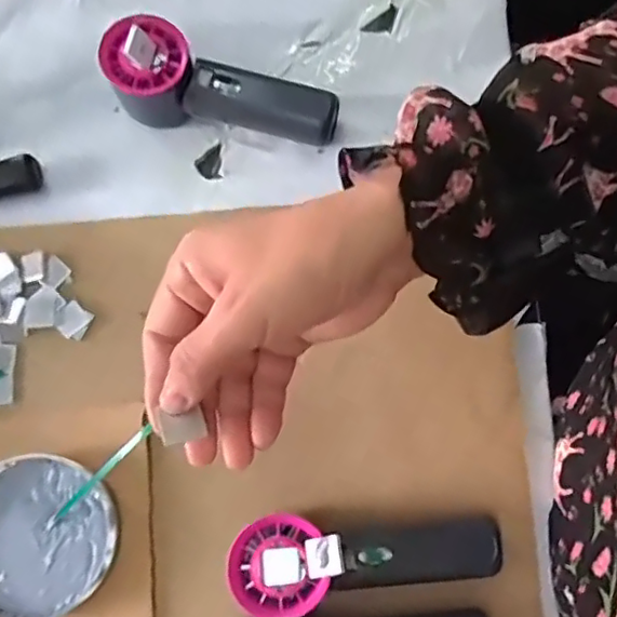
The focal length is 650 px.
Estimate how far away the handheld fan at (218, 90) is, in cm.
44.6
